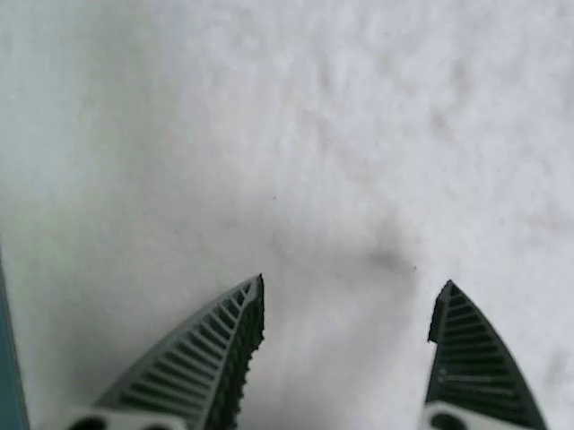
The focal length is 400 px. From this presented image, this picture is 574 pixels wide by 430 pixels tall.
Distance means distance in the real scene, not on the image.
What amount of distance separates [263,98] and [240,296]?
0.070 meters

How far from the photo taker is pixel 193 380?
0.086 metres

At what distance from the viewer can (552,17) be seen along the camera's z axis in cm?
12.1

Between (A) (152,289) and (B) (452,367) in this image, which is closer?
(B) (452,367)

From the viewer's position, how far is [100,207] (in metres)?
0.159

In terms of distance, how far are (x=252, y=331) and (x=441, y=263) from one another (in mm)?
64

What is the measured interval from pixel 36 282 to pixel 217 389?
0.396 feet

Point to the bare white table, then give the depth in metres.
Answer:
(296, 134), 0.140 metres

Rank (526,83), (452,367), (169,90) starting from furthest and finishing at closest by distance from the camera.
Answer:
(169,90) > (526,83) > (452,367)

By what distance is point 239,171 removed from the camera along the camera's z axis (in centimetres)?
14.6

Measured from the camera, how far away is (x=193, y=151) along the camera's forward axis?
14.9 cm

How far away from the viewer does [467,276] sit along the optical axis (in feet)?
0.424

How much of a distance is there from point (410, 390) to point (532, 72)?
10.7cm

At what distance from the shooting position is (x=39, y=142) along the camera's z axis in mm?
164

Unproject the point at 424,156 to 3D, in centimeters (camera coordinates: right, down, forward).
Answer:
(4.4, -1.9, 13.1)

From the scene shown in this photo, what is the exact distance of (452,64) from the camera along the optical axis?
0.420ft

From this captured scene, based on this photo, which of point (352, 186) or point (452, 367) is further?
point (352, 186)

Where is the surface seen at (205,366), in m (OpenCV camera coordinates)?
(-0.018, 0.033, 0.090)
